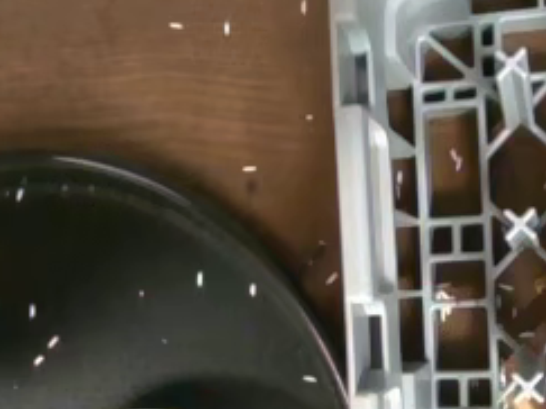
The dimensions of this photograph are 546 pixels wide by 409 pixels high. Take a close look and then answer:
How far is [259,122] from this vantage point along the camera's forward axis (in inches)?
14.47

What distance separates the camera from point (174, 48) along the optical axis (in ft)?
1.28

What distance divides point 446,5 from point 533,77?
48mm

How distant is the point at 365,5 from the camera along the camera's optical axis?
0.26m

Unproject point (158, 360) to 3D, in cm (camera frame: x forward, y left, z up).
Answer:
(36.9, 5.5, -7.7)

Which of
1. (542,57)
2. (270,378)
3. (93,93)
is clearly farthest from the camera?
(93,93)

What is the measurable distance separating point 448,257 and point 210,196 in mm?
126

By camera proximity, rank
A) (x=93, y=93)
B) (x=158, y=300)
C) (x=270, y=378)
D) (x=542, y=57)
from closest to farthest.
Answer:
(x=542, y=57), (x=270, y=378), (x=158, y=300), (x=93, y=93)

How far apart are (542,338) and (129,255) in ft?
0.68

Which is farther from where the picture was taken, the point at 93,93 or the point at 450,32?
the point at 93,93

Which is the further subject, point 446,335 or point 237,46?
point 237,46

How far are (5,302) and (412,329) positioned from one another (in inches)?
8.57

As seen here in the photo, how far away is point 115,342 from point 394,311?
17.0 centimetres

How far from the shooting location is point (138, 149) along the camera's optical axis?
1.283ft

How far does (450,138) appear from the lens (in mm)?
326

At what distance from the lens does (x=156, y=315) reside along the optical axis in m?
0.37

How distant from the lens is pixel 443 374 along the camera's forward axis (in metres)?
0.31

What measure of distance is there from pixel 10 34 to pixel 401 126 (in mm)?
225

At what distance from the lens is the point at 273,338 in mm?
348

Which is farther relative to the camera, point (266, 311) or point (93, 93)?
point (93, 93)

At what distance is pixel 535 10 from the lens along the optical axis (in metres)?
0.30

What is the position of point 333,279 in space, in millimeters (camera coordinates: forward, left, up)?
(345, -30, -36)

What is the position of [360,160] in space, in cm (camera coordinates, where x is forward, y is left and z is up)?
(24.5, -3.0, 1.5)
